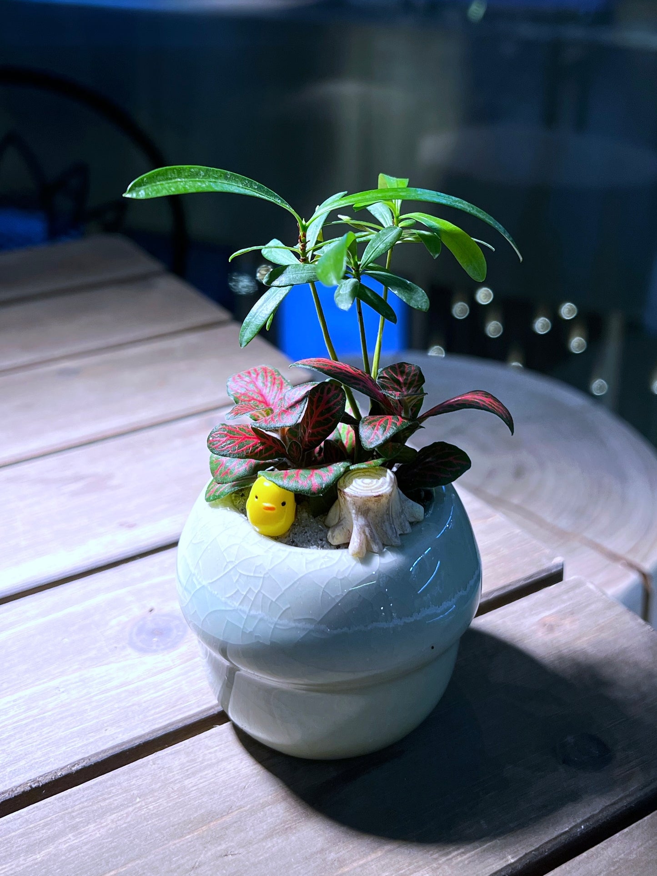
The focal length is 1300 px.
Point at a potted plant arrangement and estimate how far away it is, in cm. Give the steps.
Location: (332, 499)
Opposite edges: (319, 758), (341, 192)
Size in pixels = sqrt((341 - 319)^2 + (758 - 192)^2) = 566 px
True size ≈ 19.8 cm
Depth = focal length * true size / size in pixels = 1300 * 19.8 / 566 = 45.5 cm
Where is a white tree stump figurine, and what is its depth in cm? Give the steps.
Location: (370, 512)
Opposite edges: (328, 534), (403, 494)
Size in pixels = sqrt((403 - 328)^2 + (534 - 494)^2) = 85 px
True size ≈ 2.9 cm
Depth = focal length * true size / size in pixels = 1300 * 2.9 / 85 = 44.4 cm
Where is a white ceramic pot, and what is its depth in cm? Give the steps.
Location: (328, 628)
Opposite edges: (188, 623), (467, 625)
Size in pixels = sqrt((467 - 188)^2 + (625 - 623)^2) = 279 px
True size ≈ 9.7 cm
Depth = focal length * true size / size in pixels = 1300 * 9.7 / 279 = 45.2 cm
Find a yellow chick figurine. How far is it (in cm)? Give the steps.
Location: (270, 508)
Opposite edges: (258, 475), (280, 534)
Size in pixels = sqrt((280 - 258)^2 + (534 - 475)^2) = 63 px
True size ≈ 2.2 cm
Depth = focal length * true size / size in pixels = 1300 * 2.2 / 63 = 45.4 cm
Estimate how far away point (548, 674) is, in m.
0.522
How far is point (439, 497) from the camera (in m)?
0.480
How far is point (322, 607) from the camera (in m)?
0.438
